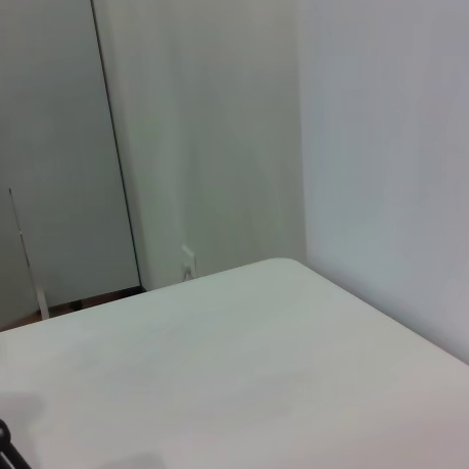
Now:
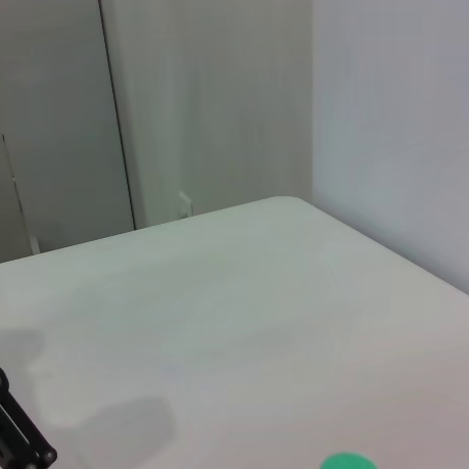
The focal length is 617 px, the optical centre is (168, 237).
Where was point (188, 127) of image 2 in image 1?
[189, 183]
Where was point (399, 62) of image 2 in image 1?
[378, 139]
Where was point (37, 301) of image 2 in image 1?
[42, 368]
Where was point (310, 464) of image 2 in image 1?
out of view
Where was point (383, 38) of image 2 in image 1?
[363, 116]
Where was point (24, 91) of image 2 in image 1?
[31, 149]
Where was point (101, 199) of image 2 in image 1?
[106, 252]
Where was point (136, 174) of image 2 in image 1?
[140, 226]
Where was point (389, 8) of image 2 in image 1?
[368, 90]
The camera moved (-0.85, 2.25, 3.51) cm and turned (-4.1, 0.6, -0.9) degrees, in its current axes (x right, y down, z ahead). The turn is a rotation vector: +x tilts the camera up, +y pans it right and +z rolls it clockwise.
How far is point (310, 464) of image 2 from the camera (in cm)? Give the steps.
Same point in image 1: out of view, so can't triangulate
Depth ≈ 39.6 cm
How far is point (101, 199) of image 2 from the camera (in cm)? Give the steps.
Same point in image 1: (106, 252)
Lens distortion: small
Corrected for the turn = (106, 252) rotated by (4.1, -0.6, 0.9) degrees = (100, 207)
Shift in y = 207 − 199 = 8 px, too small to triangulate
Depth ≈ 221.3 cm
